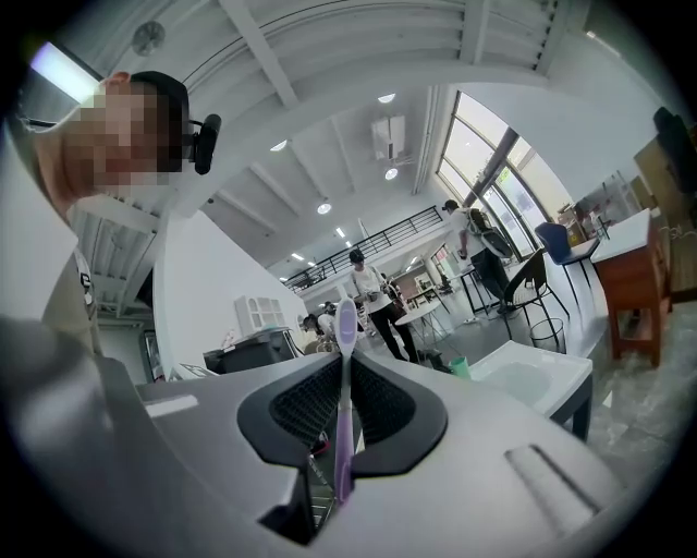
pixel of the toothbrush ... <345, 328>
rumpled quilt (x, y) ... Rumpled quilt not found
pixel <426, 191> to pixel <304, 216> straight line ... 18 ft
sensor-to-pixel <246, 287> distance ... 10 ft
